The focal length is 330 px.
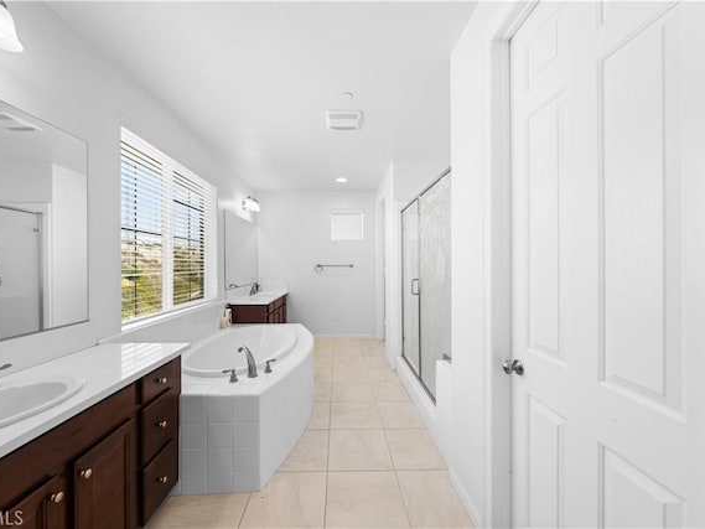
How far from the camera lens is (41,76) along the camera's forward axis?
146cm

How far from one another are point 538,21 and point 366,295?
4.57 meters

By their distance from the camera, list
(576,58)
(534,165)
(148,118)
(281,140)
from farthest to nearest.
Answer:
(281,140) → (148,118) → (534,165) → (576,58)

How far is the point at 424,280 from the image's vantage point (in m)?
2.96

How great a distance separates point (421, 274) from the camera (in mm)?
3044

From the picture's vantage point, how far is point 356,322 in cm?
552

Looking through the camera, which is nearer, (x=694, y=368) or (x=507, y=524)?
(x=694, y=368)

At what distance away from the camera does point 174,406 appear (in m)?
1.66

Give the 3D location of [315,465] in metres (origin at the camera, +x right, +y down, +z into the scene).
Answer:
(-0.24, 1.26, 2.07)

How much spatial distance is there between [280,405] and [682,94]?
2.19 m

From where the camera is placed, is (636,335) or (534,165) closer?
(636,335)

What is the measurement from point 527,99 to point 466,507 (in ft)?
6.29

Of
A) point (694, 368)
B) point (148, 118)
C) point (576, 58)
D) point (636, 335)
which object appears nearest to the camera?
point (694, 368)

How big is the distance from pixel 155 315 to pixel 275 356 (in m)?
0.96

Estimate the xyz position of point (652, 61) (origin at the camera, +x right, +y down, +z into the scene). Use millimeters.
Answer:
(690, -469, 795)

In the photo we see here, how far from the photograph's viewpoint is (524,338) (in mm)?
1310

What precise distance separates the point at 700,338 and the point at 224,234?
3.87m

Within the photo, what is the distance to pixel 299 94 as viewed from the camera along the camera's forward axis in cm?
231

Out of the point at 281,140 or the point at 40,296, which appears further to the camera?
the point at 281,140

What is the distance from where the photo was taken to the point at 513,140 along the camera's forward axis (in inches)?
54.5

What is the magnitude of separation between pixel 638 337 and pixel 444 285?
1.56m

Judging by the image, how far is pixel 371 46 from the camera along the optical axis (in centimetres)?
181

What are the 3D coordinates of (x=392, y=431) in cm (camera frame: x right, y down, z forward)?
(29, 126, 250)
